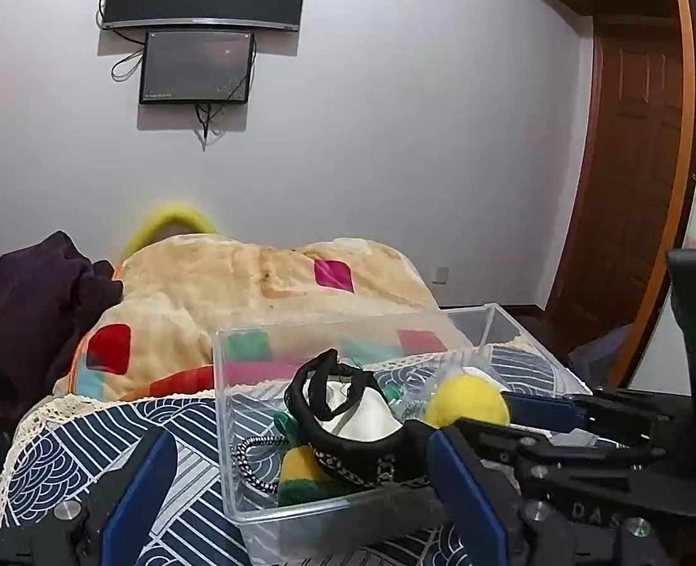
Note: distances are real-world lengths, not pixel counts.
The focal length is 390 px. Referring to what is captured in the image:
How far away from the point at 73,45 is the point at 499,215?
7.063 ft

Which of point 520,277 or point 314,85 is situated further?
point 520,277

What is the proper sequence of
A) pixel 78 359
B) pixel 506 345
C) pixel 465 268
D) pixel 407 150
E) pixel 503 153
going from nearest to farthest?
pixel 506 345
pixel 78 359
pixel 407 150
pixel 503 153
pixel 465 268

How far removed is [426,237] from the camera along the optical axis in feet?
6.17

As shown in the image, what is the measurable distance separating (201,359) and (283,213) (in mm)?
1085

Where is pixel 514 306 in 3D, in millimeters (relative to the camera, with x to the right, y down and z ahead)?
(1074, 128, 2328)

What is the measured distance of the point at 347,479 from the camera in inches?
6.57

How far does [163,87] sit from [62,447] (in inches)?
51.18

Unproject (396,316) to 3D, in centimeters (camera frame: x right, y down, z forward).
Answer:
(4.1, 2.7, 32.3)

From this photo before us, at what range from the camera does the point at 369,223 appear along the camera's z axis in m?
1.74

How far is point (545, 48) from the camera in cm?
170.0

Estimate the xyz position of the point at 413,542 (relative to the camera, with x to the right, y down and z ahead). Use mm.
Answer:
(46, 161, 202)

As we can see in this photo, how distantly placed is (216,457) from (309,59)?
1.50 m

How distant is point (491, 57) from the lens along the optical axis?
1.61 meters

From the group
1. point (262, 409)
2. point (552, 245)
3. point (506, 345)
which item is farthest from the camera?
point (552, 245)

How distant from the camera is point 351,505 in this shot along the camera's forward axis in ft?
0.52

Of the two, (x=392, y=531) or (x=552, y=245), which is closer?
(x=392, y=531)

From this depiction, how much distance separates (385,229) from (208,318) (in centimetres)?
125.5

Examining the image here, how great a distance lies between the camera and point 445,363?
1.219ft

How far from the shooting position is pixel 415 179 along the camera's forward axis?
5.682 feet

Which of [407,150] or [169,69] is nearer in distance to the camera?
[169,69]

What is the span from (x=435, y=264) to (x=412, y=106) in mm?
801

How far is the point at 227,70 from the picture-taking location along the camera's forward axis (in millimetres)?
1196
